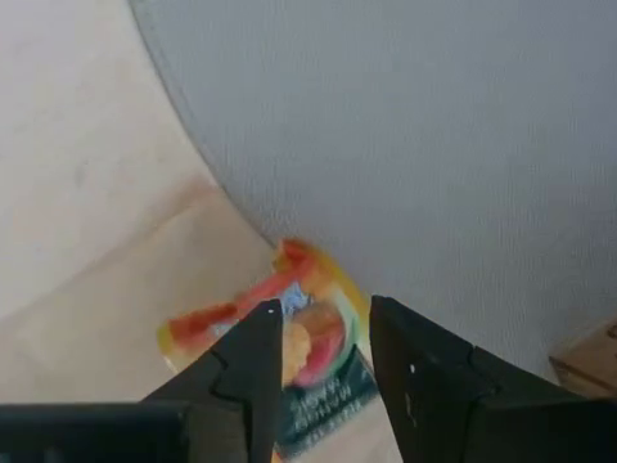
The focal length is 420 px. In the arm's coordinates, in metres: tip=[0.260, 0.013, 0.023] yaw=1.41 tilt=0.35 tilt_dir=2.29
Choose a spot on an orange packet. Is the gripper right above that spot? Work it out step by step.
Orange packet: at (300, 347)
Where the gripper would land: (297, 288)
Error right in the image: about 0.000 m
Error up in the image: about -0.019 m
Image right, in the arm's axes = (cos(yaw), sin(yaw)) = (cos(1.41), sin(1.41)) = (0.160, 0.987)
Image up, in the arm's axes = (-sin(yaw), cos(yaw)) = (-0.987, 0.160)
Move = error right * image right + error up * image up = 0.000 * (0.160, 0.987) + (-0.019) * (-0.987, 0.160) = (0.019, -0.003) m
Target = tip + move = (0.260, 0.013) + (0.019, -0.003) = (0.279, 0.010) m
Distance to move = sqrt(0.019^2 + (-0.003)^2) = 0.019 m
Lined up (within 0.02 m)? 0.019 < 0.02, so yes
